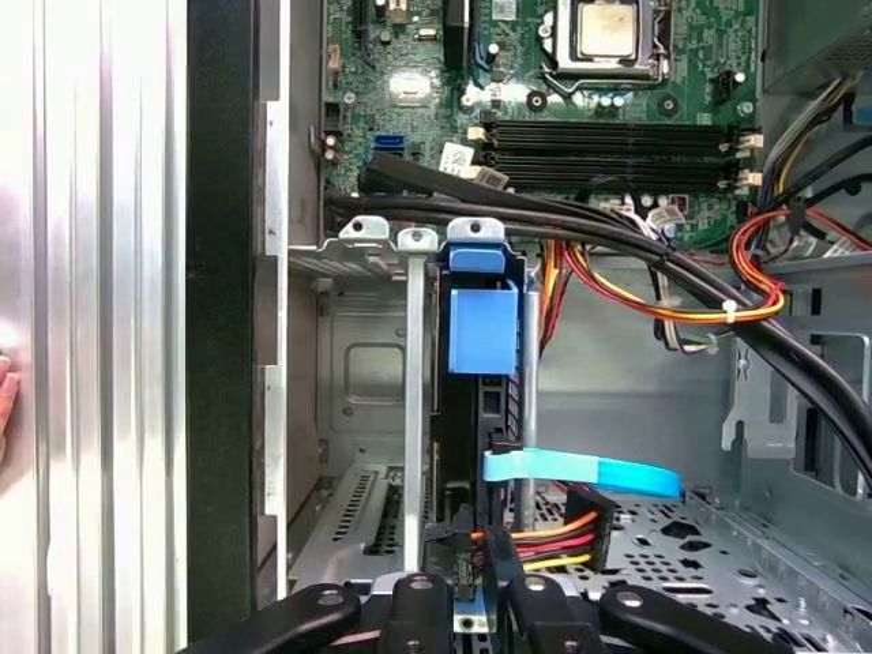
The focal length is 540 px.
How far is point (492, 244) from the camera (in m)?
0.168
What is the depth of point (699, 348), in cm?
28.5
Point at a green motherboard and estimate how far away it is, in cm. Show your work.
Position in the image: (401, 53)
Opposite edges: (324, 96), (755, 96)
Apparent span = 755 − 324 = 431 px
Physical span ≈ 24.5 cm
Distance from the camera = focal length × physical span ÷ apparent span = 540 × 24.5 ÷ 431 = 30.7 cm
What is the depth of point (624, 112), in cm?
30.4
